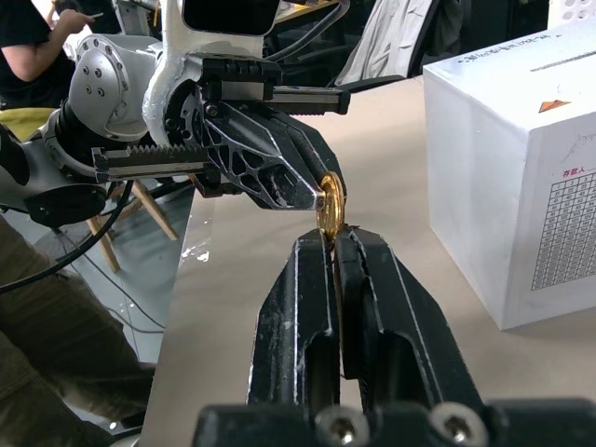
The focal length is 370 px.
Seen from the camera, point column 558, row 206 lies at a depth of 16.8 centimeters.
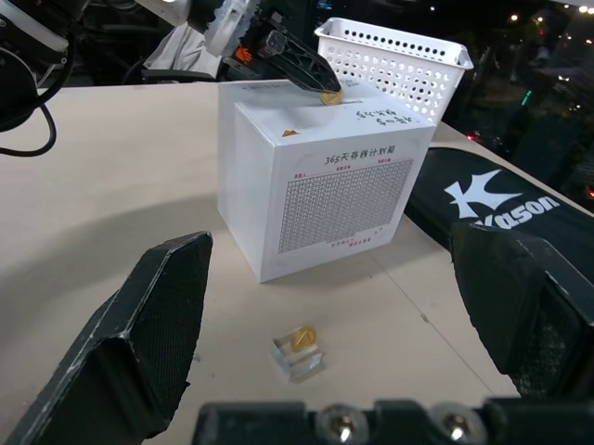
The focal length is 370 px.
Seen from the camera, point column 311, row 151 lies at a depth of 26.4 centimeters.
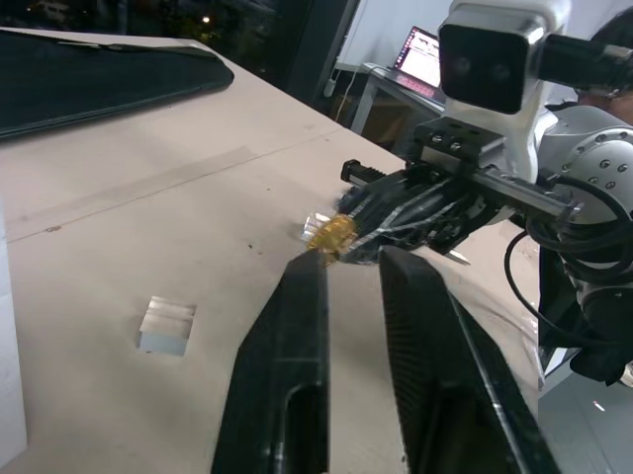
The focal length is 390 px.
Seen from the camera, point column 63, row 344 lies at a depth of 21.9 centimeters.
